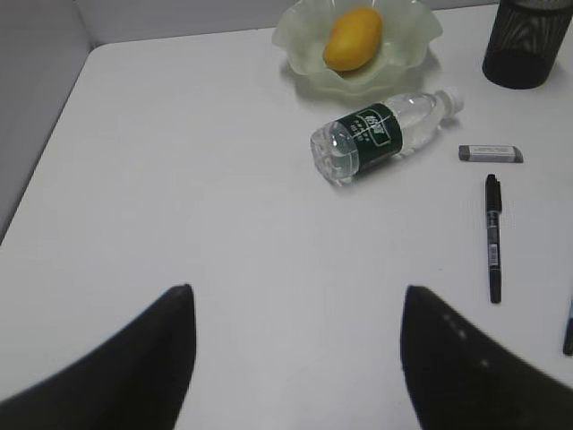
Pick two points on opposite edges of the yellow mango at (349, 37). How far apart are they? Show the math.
Real size ≈ 6.3 cm
Endpoints: (331, 31), (377, 47)
Size in pixels = √((377 - 331)² + (47 - 31)²) = 49 px
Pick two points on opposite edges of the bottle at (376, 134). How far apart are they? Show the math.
Real size ≈ 18.0 cm
Endpoints: (315, 163), (460, 97)
Size in pixels = √((460 - 315)² + (163 - 97)²) = 159 px
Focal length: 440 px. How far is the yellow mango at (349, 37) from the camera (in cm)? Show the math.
Depth = focal length · real size / size in pixels = 440 · 6.3 / 49 = 56.6 cm
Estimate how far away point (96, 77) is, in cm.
63.2
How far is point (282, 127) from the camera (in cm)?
53.0
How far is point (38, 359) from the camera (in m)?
0.365
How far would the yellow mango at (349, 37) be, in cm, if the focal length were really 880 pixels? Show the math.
Depth = focal length · real size / size in pixels = 880 · 6.3 / 49 = 113.1 cm
